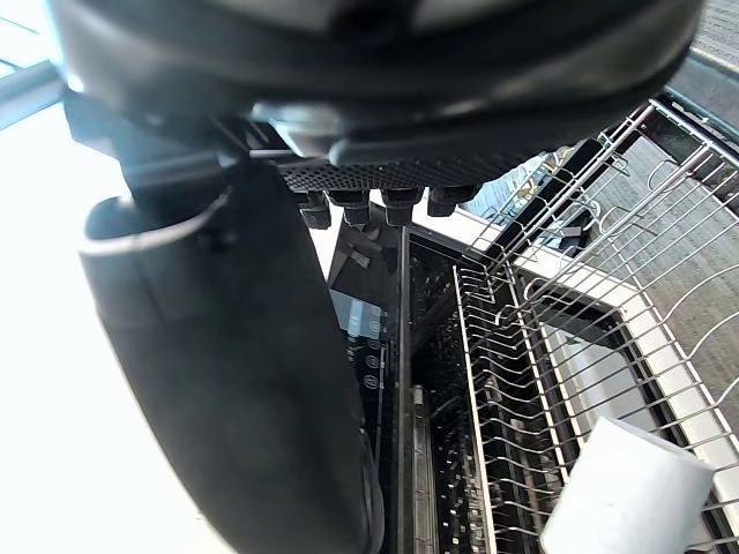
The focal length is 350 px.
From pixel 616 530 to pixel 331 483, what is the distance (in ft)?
0.875

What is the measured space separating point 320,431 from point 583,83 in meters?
0.071

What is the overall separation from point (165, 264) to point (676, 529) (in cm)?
33.3

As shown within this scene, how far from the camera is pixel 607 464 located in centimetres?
25.4

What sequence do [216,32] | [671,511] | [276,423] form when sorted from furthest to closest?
1. [671,511]
2. [276,423]
3. [216,32]

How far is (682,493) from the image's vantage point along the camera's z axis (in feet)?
0.757

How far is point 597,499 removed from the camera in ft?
0.813

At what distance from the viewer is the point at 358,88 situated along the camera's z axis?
0.046 meters

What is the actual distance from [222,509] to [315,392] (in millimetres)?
27

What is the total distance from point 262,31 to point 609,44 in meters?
0.043

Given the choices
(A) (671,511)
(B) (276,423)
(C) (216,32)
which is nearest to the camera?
(C) (216,32)

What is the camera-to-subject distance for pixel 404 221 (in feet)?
0.460

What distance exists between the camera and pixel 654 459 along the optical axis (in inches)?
9.45

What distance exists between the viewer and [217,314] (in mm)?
54

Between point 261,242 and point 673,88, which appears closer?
point 261,242

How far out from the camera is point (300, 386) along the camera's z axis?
6.3 centimetres

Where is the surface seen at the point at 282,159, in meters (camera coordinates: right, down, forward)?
(-0.022, -0.029, 0.085)

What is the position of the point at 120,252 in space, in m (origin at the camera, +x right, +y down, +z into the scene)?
(-0.035, -0.004, 0.048)

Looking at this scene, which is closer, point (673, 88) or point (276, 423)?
point (276, 423)

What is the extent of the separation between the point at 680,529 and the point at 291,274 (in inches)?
12.57

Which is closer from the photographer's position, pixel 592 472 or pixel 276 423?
pixel 276 423

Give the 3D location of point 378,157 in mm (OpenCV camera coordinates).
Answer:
(1, -21, 60)

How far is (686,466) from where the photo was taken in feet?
0.770
